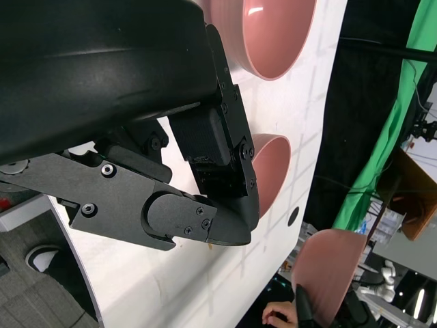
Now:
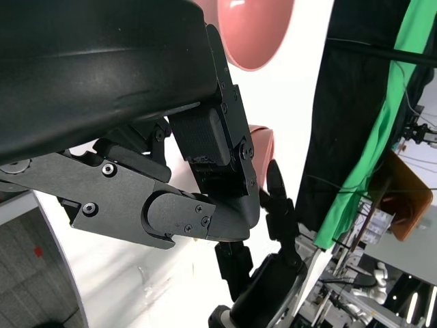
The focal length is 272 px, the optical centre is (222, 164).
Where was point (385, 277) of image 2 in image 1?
[393, 275]
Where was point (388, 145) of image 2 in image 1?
[398, 144]
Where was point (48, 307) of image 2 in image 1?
[59, 310]
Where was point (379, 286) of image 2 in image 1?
[387, 284]
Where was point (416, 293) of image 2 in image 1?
[422, 290]
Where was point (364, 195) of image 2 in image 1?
[373, 194]
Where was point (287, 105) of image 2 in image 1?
[300, 108]
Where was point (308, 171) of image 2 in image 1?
[317, 172]
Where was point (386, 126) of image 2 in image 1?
[396, 125]
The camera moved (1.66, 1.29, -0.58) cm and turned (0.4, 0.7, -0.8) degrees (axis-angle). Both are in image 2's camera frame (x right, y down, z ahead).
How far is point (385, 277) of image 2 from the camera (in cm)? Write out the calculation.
Same point in image 1: (393, 275)
Lens distortion: small
Corrected for the turn = (393, 275) rotated by (-0.4, -0.7, 0.8) degrees = (387, 279)
Parallax in x = 387 - 385 = 2 px, too small to triangulate
Depth by eye ~ 233.1 cm
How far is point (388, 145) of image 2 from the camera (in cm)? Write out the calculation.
Same point in image 1: (398, 144)
Lens distortion: small
Corrected for the turn = (398, 144) rotated by (-0.4, -0.7, 0.8) degrees = (393, 148)
Parallax in x = 393 - 388 = 5 px, too small to triangulate
Depth by eye ~ 110.9 cm
